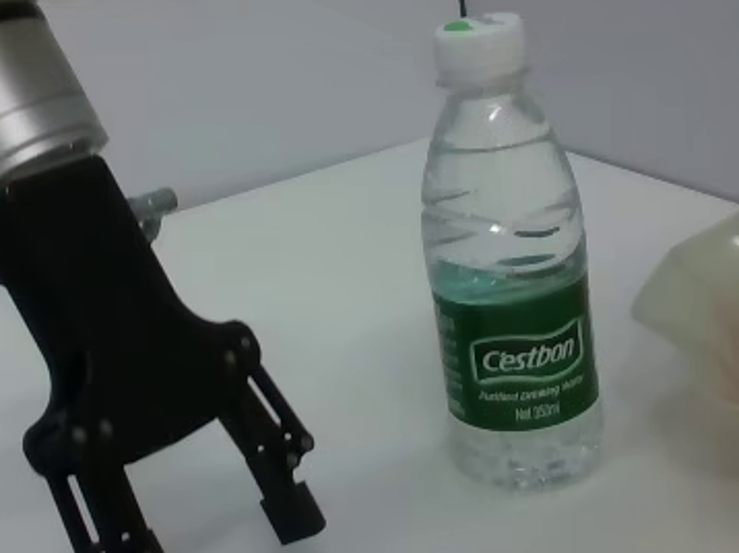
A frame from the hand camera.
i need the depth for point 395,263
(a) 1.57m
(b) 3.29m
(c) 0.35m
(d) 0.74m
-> (d) 0.74m
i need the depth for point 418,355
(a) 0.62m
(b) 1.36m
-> (a) 0.62m
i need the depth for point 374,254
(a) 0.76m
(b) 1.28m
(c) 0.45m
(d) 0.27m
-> (a) 0.76m
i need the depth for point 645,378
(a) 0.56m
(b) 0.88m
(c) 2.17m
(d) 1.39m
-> (a) 0.56m
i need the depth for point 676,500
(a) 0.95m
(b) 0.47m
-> (b) 0.47m
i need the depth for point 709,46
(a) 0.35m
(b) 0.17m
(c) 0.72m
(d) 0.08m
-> (c) 0.72m
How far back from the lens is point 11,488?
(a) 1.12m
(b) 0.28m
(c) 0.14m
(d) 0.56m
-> (d) 0.56m
